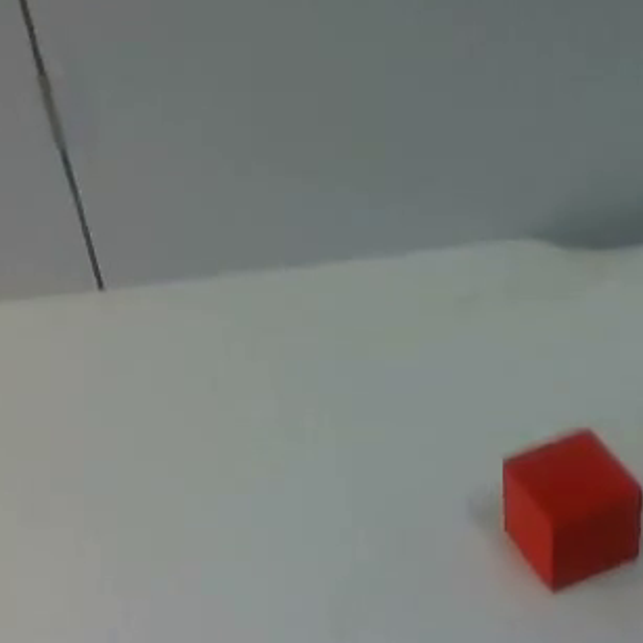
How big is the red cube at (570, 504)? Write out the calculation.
Physical size ≈ 6.5 cm
Edge pixels: (547, 443), (598, 574)
Size in the image = √((598 - 547)² + (574 - 443)²) = 141 px
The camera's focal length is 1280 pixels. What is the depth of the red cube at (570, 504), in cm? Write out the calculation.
Distance from the camera = focal length × physical size / size in the image = 1280 × 6.5 / 141 = 59.0 cm
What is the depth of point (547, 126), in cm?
78.4
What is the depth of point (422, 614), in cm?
58.3
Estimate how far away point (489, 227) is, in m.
0.82
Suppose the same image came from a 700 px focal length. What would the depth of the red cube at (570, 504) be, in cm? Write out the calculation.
Distance from the camera = focal length × physical size / size in the image = 700 × 6.5 / 141 = 32.3 cm
